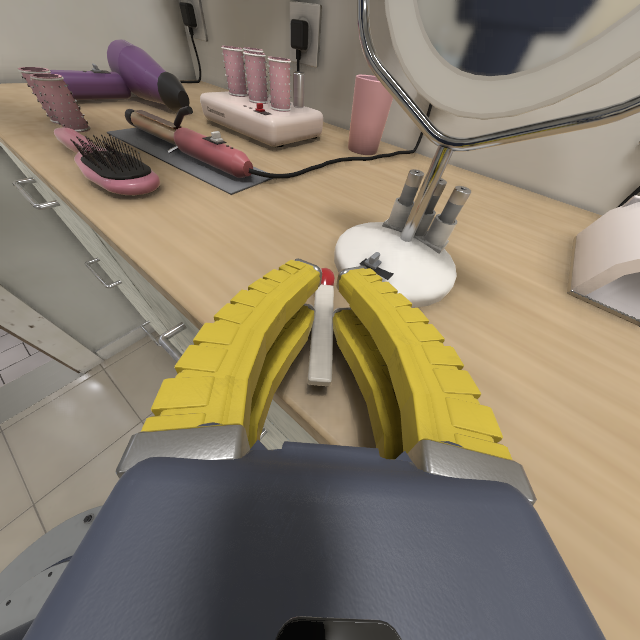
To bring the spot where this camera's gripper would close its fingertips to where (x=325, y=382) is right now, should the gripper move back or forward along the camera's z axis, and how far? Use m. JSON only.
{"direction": "back", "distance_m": 0.018}

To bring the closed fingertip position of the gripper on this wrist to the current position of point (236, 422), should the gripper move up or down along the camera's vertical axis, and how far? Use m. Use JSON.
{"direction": "down", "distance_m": 0.041}

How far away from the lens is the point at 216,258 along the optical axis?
217 mm

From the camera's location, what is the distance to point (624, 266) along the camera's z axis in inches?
7.86

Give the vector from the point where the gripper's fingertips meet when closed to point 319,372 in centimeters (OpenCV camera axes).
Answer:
(-0.4, 4.5, -1.6)

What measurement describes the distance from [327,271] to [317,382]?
0.310 ft

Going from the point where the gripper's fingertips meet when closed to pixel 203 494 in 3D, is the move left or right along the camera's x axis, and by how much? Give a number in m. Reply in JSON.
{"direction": "left", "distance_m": 0.026}

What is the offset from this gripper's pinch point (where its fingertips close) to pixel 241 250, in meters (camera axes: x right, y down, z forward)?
(-0.083, -0.055, 0.082)

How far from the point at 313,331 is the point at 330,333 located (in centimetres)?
1.1

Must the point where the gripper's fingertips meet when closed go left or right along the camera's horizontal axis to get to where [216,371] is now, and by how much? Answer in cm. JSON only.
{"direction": "left", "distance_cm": 3.6}

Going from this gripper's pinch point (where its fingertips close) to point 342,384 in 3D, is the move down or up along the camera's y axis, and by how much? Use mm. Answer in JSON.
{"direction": "down", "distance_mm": 58}

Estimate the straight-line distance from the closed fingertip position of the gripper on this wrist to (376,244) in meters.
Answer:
0.107

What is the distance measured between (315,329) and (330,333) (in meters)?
0.010

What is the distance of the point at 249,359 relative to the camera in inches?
2.97

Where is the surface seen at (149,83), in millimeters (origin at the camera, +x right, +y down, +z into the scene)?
(-348, -483, 464)

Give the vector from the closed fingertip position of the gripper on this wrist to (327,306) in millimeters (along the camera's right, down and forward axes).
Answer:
(1, 5, 16)

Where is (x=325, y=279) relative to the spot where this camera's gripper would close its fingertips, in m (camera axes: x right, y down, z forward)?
(0.000, -0.018, 0.035)

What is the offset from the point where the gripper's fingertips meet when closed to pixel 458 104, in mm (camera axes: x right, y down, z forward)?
(85, -124, 0)

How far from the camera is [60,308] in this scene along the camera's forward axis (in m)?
0.814

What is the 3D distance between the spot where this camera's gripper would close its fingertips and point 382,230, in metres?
0.138
